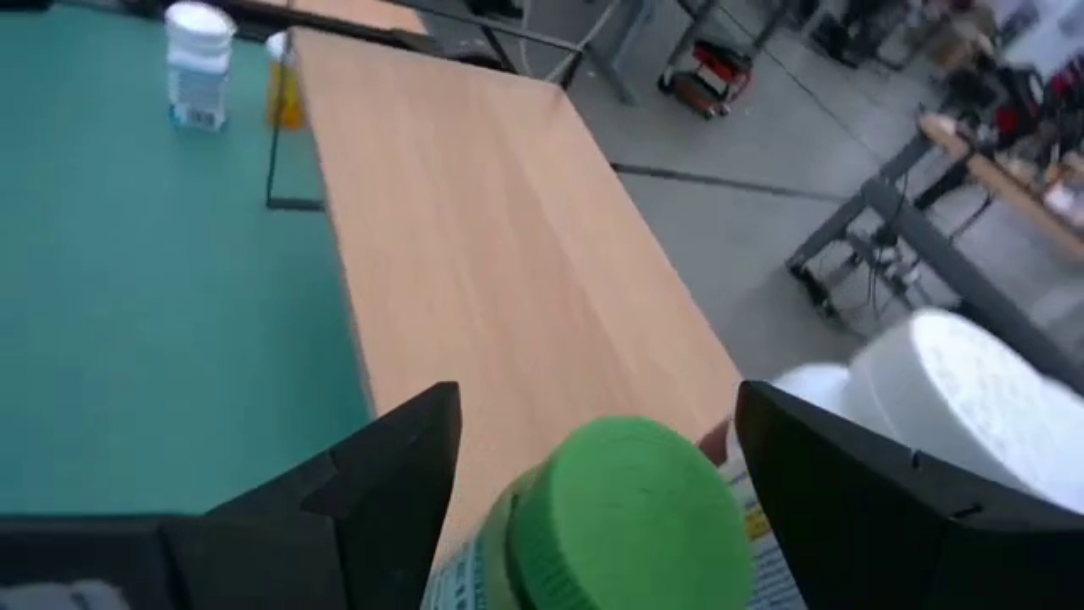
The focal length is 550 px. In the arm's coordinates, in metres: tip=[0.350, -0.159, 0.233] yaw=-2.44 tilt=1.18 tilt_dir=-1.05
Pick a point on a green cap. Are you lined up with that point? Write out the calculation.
Green cap: at (627, 510)
Going straight down, the gripper lands at: (583, 417)
Gap right in the picture ~ 0.009 m
Gap up in the picture ~ -0.018 m
Picture right, in the arm's axes = (cos(yaw), sin(yaw)) = (cos(-2.44), sin(-2.44)) = (-0.764, -0.645)
Picture up, in the arm's axes = (-sin(yaw), cos(yaw)) = (0.645, -0.764)
Move = gap right * picture right + gap up * picture up = 0.009 * (-0.764, -0.645) + (-0.018) * (0.645, -0.764) = (-0.018, 0.008) m
Target = tip + move = (0.350, -0.159) + (-0.018, 0.008) = (0.332, -0.151) m
Length of the move = sqrt((-0.018)**2 + 0.008**2) = 0.01970 m
Lined up (within 0.02 m)? 0.01970 < 0.02, so yes
